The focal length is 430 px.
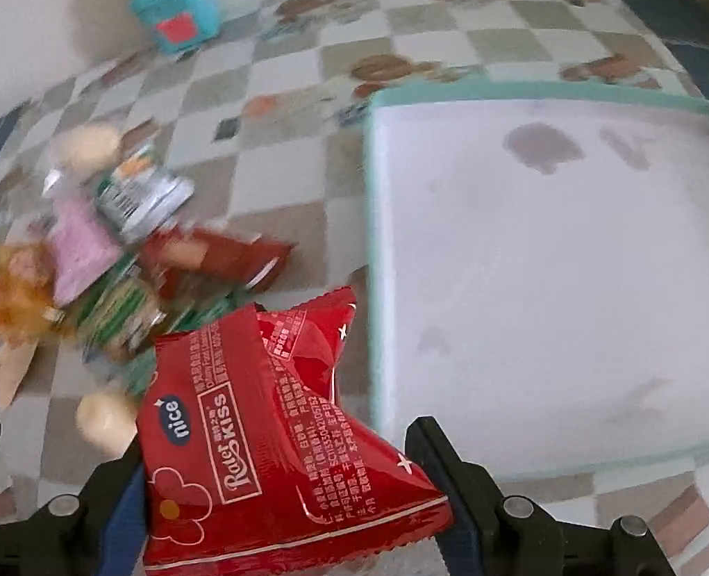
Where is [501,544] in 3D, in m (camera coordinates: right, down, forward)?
(0.030, 0.048, 0.068)

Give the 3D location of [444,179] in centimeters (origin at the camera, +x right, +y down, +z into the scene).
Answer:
(5.5, -6.5, 24.8)

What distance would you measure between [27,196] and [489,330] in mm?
437

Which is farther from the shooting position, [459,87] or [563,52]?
[563,52]

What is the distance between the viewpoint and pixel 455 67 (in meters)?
0.298

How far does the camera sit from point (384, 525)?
0.239 feet

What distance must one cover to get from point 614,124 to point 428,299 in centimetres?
19.9

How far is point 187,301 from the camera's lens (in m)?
0.242

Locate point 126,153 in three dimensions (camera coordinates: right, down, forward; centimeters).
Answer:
(-19.6, -12.2, 32.5)

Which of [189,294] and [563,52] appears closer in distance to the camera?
[189,294]

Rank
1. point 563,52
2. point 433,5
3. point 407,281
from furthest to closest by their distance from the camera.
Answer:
point 433,5 > point 563,52 > point 407,281

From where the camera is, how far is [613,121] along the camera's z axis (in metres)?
0.251

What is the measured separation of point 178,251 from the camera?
0.212 m

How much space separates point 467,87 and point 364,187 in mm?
96

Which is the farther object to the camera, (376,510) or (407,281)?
(407,281)

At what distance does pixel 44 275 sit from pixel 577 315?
330 millimetres

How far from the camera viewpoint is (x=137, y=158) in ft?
0.924

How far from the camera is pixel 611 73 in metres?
0.274

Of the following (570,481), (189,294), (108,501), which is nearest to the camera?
(108,501)

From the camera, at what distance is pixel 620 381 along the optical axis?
18.1cm

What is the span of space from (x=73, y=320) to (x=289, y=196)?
169 millimetres

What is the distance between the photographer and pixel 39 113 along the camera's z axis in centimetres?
41.7

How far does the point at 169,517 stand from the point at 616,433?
19.5 cm
